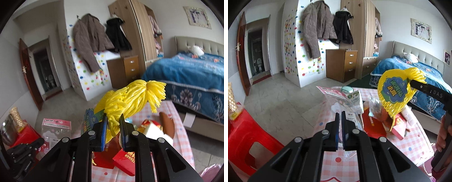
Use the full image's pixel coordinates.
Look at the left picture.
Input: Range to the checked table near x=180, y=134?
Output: From the lens, the checked table near x=180, y=134 is about 0.213 m away.
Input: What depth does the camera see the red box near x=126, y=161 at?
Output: The photo places the red box near x=126, y=161 at a depth of 0.164 m.
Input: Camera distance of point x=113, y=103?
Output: From the viewpoint of this photo, point x=113, y=103 is 0.118 m away.
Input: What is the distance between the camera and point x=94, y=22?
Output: Measured from the camera, point x=94, y=22 is 1.061 m away.
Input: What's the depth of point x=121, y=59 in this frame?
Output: In camera coordinates, point x=121, y=59 has a depth of 1.290 m.
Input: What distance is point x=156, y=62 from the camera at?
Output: Along the camera's viewing axis, point x=156, y=62 is 0.484 m out.
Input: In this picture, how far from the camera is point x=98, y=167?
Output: Measured from the camera, point x=98, y=167 is 0.187 m away.
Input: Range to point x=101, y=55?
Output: The camera is separated from point x=101, y=55 by 1.477 m.
